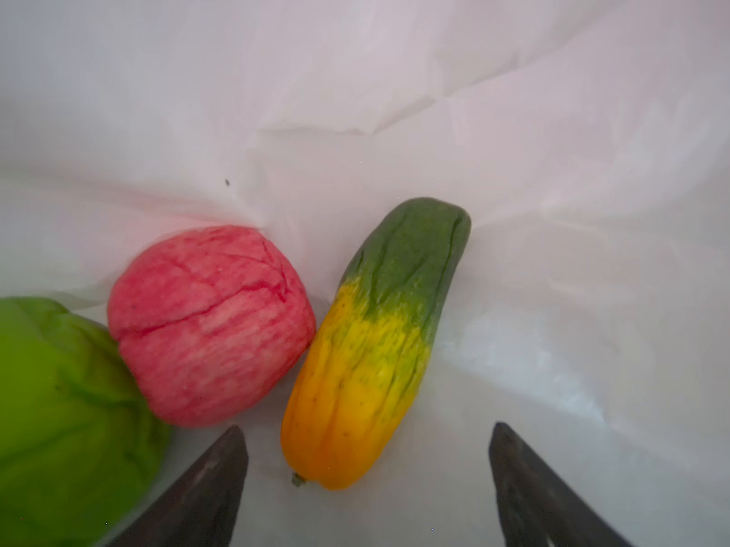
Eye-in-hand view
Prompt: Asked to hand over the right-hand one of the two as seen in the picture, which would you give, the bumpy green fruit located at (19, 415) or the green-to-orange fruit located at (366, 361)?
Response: the green-to-orange fruit

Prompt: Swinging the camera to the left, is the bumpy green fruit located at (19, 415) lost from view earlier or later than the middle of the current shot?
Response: later

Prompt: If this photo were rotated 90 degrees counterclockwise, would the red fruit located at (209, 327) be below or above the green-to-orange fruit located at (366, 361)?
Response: below

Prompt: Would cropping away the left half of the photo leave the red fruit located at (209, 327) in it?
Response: no

